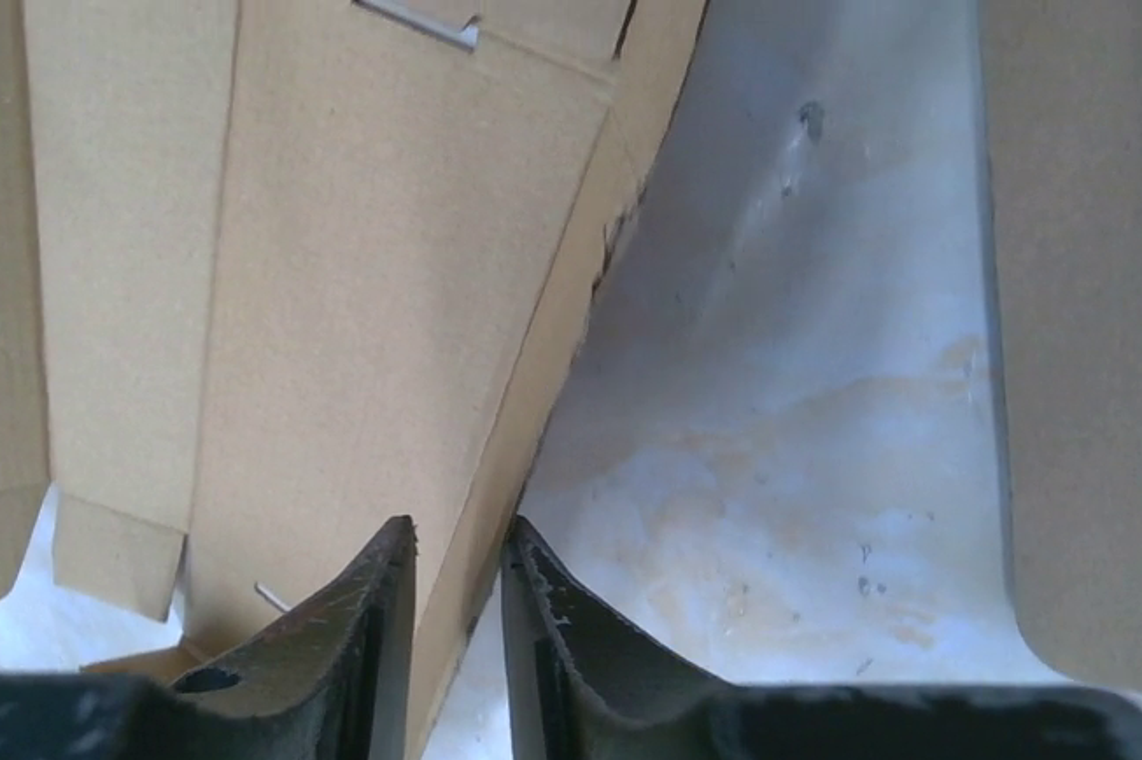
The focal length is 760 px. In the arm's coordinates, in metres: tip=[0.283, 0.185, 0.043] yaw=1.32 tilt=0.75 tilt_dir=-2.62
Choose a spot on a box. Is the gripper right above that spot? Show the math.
Box: at (331, 182)
Going straight down, the gripper lands at: (527, 480)
Error right in the picture ≈ -0.047 m
Error up in the picture ≈ 0.062 m
Picture right, in the arm's axes = (cos(yaw), sin(yaw)) = (cos(1.32), sin(1.32)) = (0.248, 0.969)
Picture up, in the arm's axes = (-sin(yaw), cos(yaw)) = (-0.969, 0.248)
Move = error right × picture right + error up × picture up = -0.047 × (0.248, 0.969) + 0.062 × (-0.969, 0.248) = (-0.072, -0.030) m
Target = tip + move = (0.283, 0.185) + (-0.072, -0.030) = (0.211, 0.155) m
Distance to move = √((-0.072)² + (-0.030)²) = 0.078 m
Lined up (within 0.02 m)? 0.078 ≥ 0.02, so no
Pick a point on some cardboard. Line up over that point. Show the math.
Cardboard: at (1099, 109)
Going straight down, the gripper lands at: (527, 480)
Error right in the picture ≈ 0.085 m
Error up in the picture ≈ 0.076 m
Picture right, in the arm's axes = (cos(yaw), sin(yaw)) = (cos(1.32), sin(1.32)) = (0.248, 0.969)
Picture up, in the arm's axes = (-sin(yaw), cos(yaw)) = (-0.969, 0.248)
Move = error right × picture right + error up × picture up = 0.085 × (0.248, 0.969) + 0.076 × (-0.969, 0.248) = (-0.053, 0.101) m
Target = tip + move = (0.283, 0.185) + (-0.053, 0.101) = (0.230, 0.286) m
Distance to move = √((-0.053)² + 0.101²) = 0.114 m
Already lined up (within 0.02 m)? 0.114 ≥ 0.02, so no
